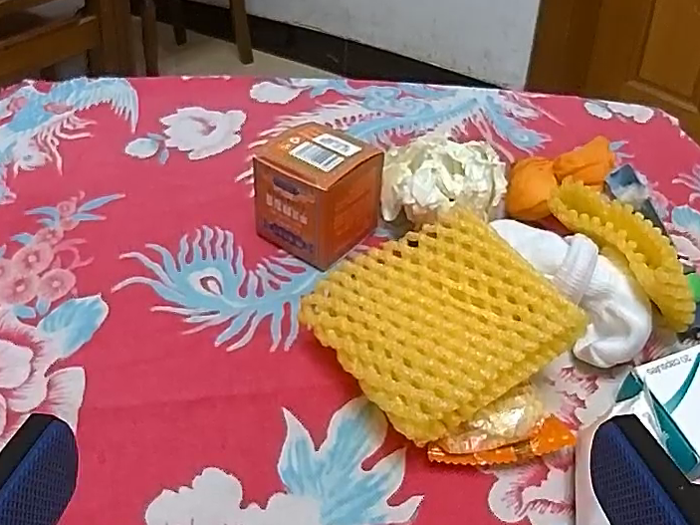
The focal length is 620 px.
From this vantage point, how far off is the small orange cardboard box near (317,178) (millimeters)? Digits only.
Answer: 265
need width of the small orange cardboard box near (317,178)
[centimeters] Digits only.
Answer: 6.5
